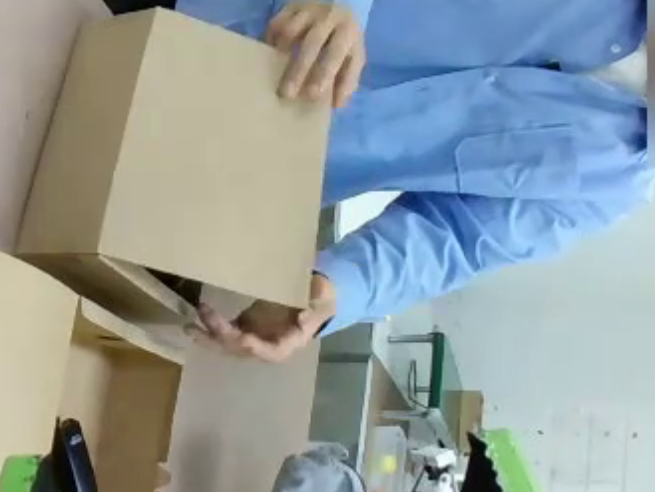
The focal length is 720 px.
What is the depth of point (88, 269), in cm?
58.3
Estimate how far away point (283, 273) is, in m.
0.67
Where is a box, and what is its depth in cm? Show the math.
Pixel: (178, 166)
Endpoints: (47, 136), (316, 210)
Apparent size = sqrt((316 - 47)^2 + (210 - 136)^2) = 279 px
True size ≈ 26.0 cm
Depth = focal length * true size / apparent size = 720 * 26.0 / 279 = 67.1 cm
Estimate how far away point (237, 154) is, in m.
0.66
